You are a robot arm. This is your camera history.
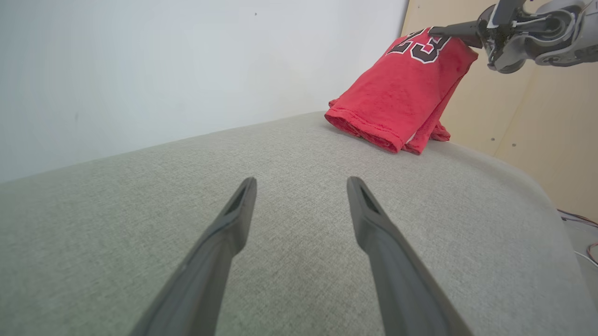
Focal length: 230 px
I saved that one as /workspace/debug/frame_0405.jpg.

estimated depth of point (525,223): 197 millimetres
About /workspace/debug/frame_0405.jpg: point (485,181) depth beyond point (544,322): 166 millimetres
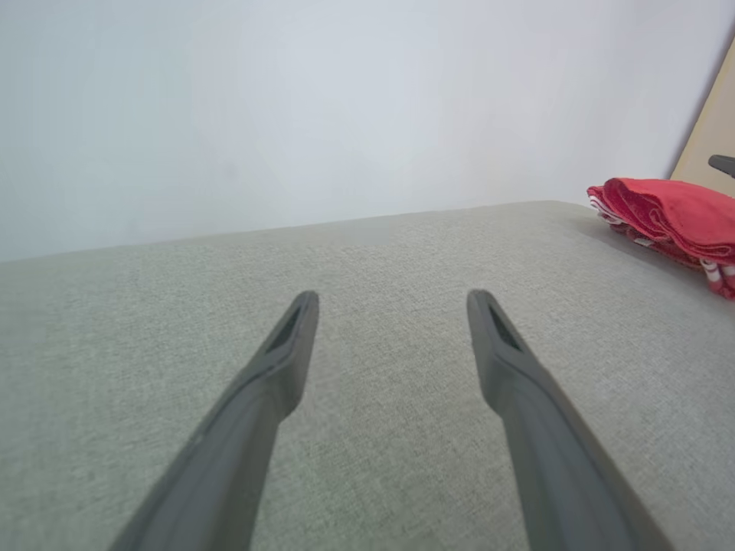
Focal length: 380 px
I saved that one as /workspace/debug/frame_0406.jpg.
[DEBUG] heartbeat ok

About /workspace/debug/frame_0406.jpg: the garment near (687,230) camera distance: 312 millimetres
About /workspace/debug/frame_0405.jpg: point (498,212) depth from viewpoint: 210 millimetres
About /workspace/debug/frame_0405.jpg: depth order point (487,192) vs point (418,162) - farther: point (418,162)
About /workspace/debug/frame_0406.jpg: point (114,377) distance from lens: 150 millimetres
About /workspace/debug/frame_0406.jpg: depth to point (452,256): 308 millimetres
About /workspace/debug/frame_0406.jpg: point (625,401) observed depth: 171 millimetres
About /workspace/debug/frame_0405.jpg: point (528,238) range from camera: 177 millimetres
